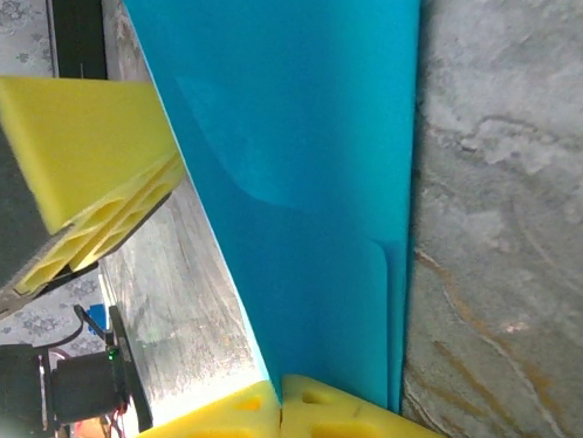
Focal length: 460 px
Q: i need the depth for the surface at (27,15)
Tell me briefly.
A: About 57.3 centimetres from the camera.
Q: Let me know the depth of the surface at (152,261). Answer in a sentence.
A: It's roughly 28.6 centimetres from the lens.
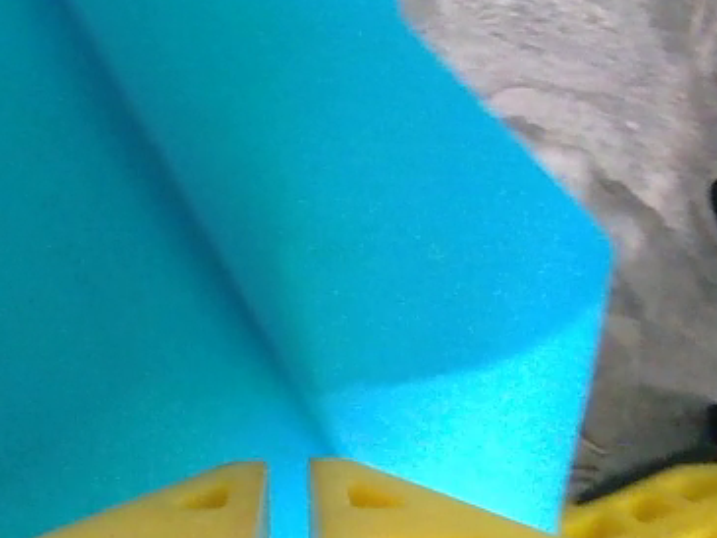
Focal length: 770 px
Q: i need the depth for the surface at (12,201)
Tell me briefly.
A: About 9.3 centimetres from the camera.
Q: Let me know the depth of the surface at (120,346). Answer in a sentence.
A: It's roughly 10.1 centimetres from the lens.
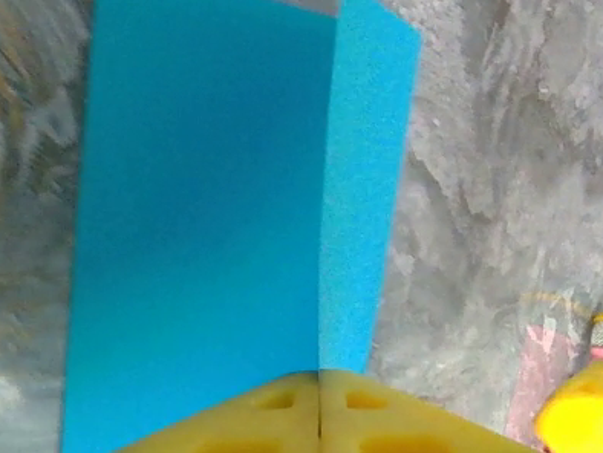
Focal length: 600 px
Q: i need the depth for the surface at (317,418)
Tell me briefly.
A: About 7.5 centimetres from the camera.
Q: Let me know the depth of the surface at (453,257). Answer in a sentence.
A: It's roughly 22.5 centimetres from the lens.
